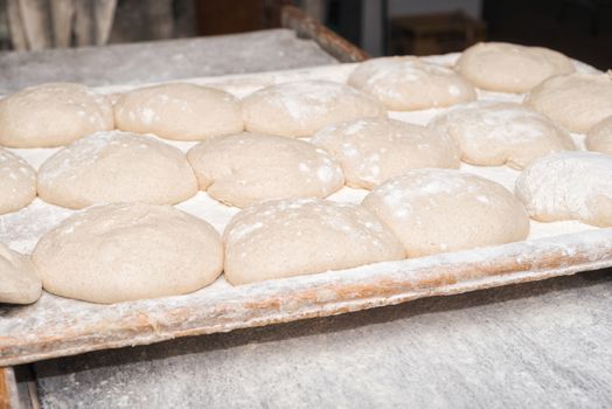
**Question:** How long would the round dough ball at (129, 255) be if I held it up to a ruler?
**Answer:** 0.7 feet.

